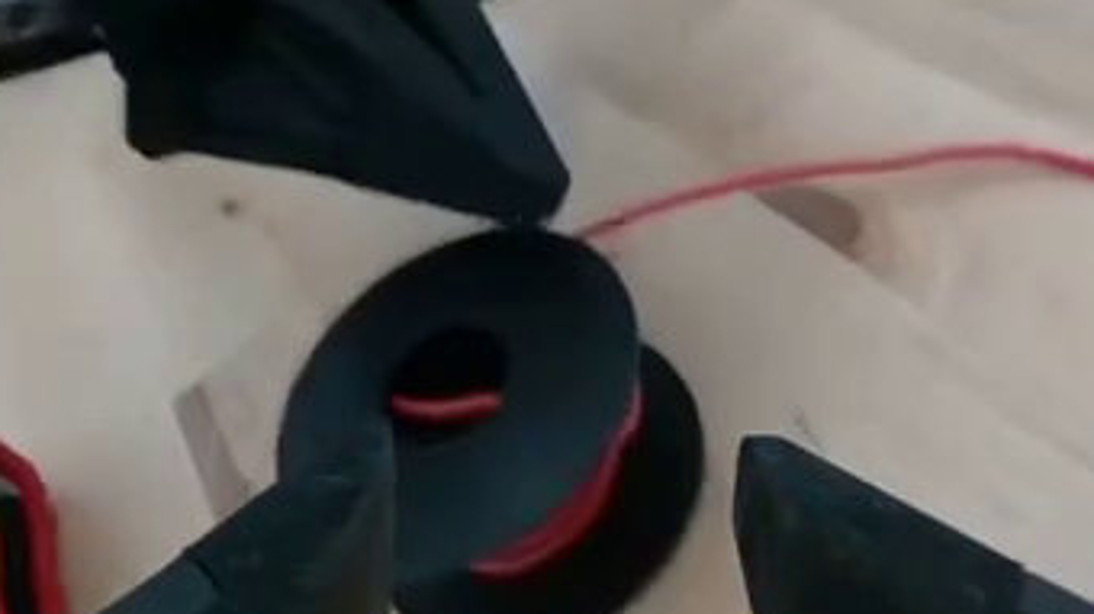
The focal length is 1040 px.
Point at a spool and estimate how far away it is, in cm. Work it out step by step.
Position in the image: (481, 348)
Edges: (379, 284), (634, 595)
Size in the image = sqrt((634 - 379)**2 + (595 - 284)**2) = 402 px
Physical size ~ 6.9 cm
Depth = focal length * physical size / size in the image = 1040 * 6.9 / 402 = 17.9 cm
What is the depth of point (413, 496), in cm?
16.1
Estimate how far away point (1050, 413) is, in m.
0.155
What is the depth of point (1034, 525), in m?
0.147
